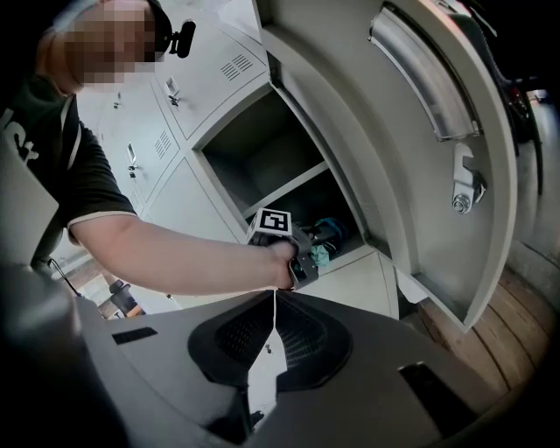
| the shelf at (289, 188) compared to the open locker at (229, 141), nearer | shelf |
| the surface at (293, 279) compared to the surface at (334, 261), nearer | surface at (293, 279) |
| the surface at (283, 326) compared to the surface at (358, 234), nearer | surface at (283, 326) |
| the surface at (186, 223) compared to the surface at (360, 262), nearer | surface at (360, 262) |
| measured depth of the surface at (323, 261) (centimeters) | 26.5 |
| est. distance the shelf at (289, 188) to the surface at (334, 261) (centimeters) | 20.3 |
